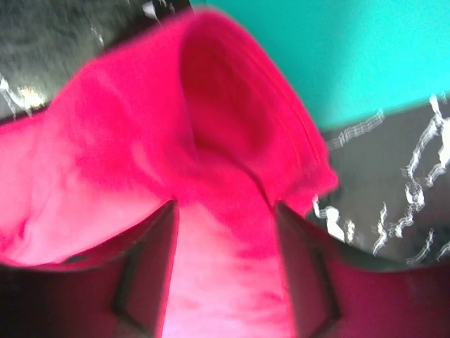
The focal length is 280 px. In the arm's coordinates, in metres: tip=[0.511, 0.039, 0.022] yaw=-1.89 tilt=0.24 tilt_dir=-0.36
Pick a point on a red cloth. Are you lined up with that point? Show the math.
Red cloth: pixel (186, 115)
Going straight down, the gripper lands at: (224, 205)
Offset right in the image ~ -0.016 m
Offset up in the image ~ 0.052 m
Image right, in the arm's axes = (cos(yaw), sin(yaw)) = (cos(-1.89), sin(-1.89)) = (-0.314, -0.949)
Image up, in the arm's axes = (-sin(yaw), cos(yaw)) = (0.949, -0.314)
Move = offset right * image right + offset up * image up = -0.016 * (-0.314, -0.949) + 0.052 * (0.949, -0.314) = (0.054, -0.001) m
Goal = tip + move = (0.511, 0.039) + (0.054, -0.001) = (0.565, 0.038) m
Distance to move = sqrt(0.054**2 + (-0.001)**2) = 0.054 m
Lined up (within 0.02 m)? 0.054 >= 0.02, so no
